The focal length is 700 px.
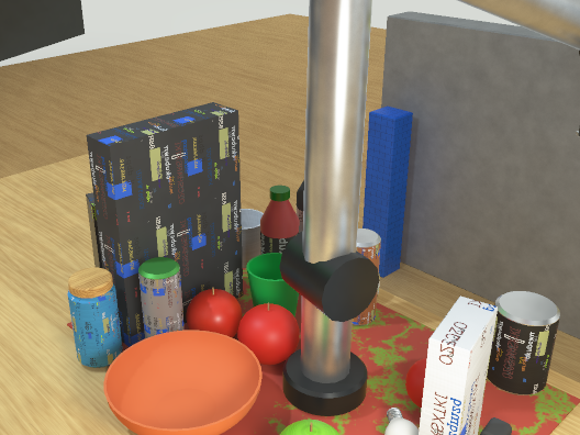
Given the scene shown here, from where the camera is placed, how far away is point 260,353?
0.894 metres

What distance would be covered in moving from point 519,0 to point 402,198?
152.3 centimetres

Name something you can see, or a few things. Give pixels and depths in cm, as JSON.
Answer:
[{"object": "can", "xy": [523, 342], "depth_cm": 84.7}, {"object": "bulb", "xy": [400, 433], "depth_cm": 77.1}, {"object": "box", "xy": [454, 389], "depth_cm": 67.9}]

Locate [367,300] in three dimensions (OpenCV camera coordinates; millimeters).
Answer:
(87, 94, 802)

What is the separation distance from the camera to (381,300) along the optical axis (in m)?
1.082

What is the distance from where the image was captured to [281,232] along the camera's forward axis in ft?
3.403

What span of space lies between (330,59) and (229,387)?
42.6 centimetres

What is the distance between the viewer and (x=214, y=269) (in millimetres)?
1020

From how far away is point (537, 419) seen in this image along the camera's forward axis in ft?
2.780

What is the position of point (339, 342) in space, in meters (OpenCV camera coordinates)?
(0.058, 0.145, 0.823)

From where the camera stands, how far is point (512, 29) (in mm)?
1976

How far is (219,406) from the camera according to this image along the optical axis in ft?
2.781

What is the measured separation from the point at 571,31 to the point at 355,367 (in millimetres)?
478

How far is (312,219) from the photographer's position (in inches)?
29.92
